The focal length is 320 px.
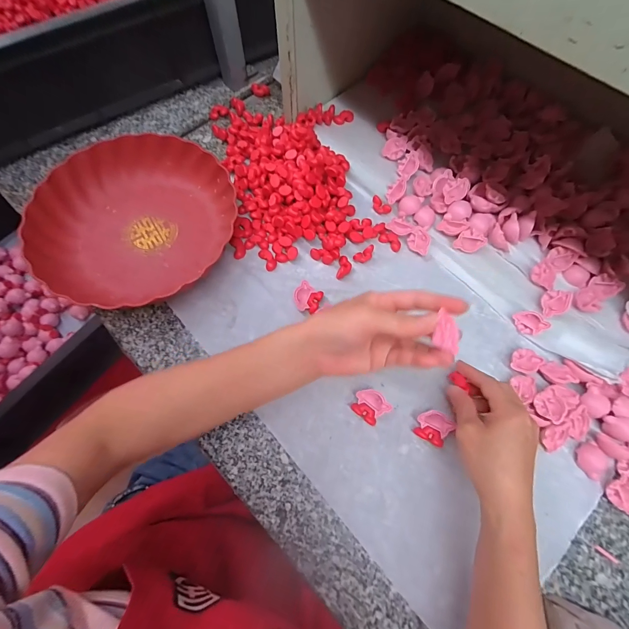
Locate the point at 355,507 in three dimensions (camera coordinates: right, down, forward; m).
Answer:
(0.041, 0.196, 0.320)

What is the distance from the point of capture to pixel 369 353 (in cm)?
28.1

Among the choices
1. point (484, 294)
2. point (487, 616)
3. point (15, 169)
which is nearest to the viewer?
point (487, 616)

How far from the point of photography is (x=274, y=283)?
405 millimetres

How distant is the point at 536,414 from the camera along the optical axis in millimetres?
339

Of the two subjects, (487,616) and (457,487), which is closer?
(487,616)

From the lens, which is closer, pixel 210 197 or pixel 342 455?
pixel 342 455

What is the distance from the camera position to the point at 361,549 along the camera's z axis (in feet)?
1.009

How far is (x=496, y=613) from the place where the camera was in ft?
0.769

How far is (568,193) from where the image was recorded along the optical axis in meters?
0.417

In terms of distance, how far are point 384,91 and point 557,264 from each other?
36.7 centimetres

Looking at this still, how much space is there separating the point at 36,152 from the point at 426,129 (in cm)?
56.4

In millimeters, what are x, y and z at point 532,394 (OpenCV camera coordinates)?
(239, 88, 346)

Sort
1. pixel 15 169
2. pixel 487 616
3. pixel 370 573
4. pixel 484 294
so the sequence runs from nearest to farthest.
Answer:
pixel 487 616
pixel 370 573
pixel 484 294
pixel 15 169

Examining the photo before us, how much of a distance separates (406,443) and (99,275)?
1.362ft

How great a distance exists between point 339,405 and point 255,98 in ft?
1.653

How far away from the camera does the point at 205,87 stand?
518 mm

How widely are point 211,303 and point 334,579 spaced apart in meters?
0.315

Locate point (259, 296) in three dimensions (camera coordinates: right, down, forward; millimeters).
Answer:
(-68, -22, 396)

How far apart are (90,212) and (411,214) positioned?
1.414ft

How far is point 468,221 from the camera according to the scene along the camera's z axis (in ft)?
1.324

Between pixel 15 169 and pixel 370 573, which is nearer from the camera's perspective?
pixel 370 573

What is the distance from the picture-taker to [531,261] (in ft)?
1.319
